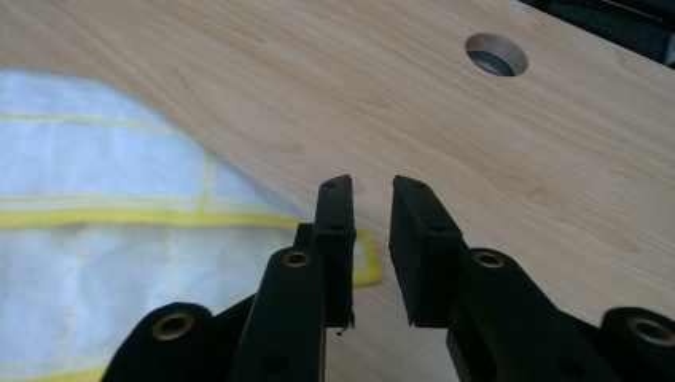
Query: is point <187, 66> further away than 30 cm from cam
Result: nope
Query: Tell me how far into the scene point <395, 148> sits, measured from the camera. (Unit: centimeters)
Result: Somewhere near 20.6 cm.
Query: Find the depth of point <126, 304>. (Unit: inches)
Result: Somewhere near 5.7 in.
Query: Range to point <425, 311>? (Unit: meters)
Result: 0.079 m or so.
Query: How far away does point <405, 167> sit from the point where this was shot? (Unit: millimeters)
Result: Maybe 200 mm.
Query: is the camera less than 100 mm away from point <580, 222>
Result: nope
